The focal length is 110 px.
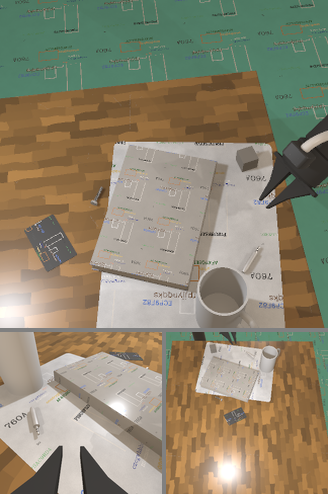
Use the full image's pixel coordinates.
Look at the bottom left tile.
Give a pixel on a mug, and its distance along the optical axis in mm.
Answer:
(11, 360), 150 mm

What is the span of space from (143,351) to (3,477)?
0.458 m

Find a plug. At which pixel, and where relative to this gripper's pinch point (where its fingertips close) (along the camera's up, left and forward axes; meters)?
(34, 420), offset (0.021, 0.055, 0.058)

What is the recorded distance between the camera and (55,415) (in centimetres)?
17.2

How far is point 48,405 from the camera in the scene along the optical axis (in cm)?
18.5

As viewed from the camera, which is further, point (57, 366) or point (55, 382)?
point (57, 366)

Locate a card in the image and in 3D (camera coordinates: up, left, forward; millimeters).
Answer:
(127, 355), at (167, -134, 341)

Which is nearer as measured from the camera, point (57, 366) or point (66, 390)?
point (66, 390)

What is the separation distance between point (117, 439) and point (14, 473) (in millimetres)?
127

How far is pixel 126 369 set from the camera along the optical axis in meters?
0.239

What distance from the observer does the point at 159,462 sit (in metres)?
0.137

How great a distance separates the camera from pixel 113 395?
180 millimetres

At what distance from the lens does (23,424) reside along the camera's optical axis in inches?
6.14

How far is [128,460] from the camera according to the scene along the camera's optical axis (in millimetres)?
136

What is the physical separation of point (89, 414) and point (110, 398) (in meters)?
0.039

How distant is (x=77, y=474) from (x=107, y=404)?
0.322ft

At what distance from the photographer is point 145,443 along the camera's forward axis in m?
0.149

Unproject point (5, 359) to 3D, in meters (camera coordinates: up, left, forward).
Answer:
(0.073, 0.104, 0.148)

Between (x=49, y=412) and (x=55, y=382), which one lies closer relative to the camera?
(x=49, y=412)

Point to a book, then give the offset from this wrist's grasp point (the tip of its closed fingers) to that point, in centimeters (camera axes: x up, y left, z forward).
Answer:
(130, 399), offset (5.1, -8.1, 8.2)

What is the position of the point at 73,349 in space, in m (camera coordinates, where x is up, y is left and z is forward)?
(0.197, 0.024, 0.353)
